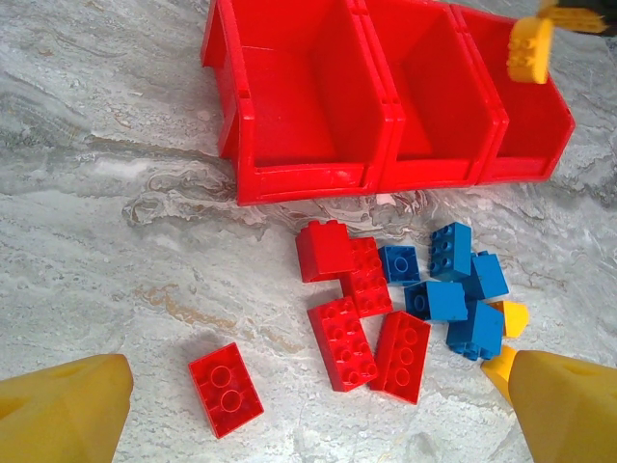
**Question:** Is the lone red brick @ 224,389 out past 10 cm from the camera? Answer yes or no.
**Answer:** yes

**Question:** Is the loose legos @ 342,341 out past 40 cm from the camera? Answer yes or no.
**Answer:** no

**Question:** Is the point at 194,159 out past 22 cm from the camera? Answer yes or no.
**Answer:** yes

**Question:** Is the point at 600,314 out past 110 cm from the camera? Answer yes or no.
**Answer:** no

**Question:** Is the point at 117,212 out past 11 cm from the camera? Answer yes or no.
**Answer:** yes

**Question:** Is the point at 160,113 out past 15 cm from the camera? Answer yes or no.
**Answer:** yes

